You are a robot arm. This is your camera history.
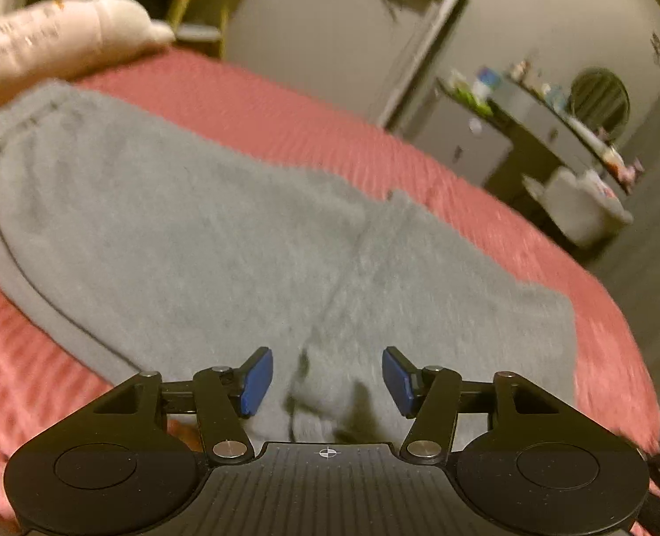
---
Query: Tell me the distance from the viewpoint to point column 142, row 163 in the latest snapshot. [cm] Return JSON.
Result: {"result_cm": 24.5}
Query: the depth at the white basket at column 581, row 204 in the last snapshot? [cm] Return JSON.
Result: {"result_cm": 113.2}
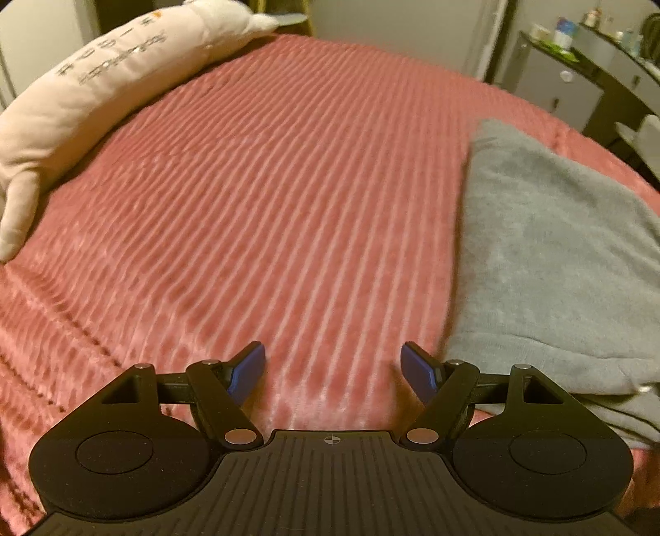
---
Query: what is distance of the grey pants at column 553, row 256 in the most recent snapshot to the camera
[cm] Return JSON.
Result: {"result_cm": 20.3}
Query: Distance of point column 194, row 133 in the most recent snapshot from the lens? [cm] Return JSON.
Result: {"result_cm": 31.9}
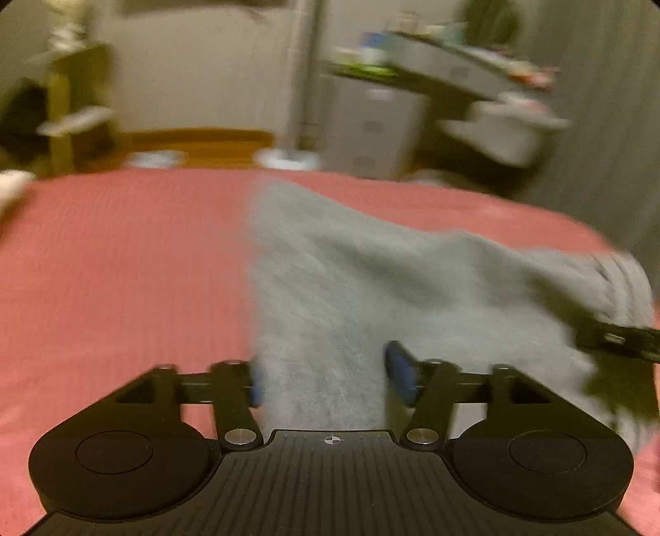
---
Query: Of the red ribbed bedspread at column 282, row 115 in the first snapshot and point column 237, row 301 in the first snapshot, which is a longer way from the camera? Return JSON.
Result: {"result": "red ribbed bedspread at column 282, row 115 in the first snapshot"}
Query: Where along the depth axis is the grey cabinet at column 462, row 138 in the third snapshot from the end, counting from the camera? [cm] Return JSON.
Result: {"result_cm": 133.3}
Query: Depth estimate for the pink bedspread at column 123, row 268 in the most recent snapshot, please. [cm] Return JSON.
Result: {"result_cm": 28.3}
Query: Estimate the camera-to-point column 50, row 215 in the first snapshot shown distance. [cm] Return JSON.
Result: {"result_cm": 18.1}
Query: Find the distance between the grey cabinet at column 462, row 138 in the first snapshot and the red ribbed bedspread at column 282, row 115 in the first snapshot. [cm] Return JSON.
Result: {"result_cm": 116.7}
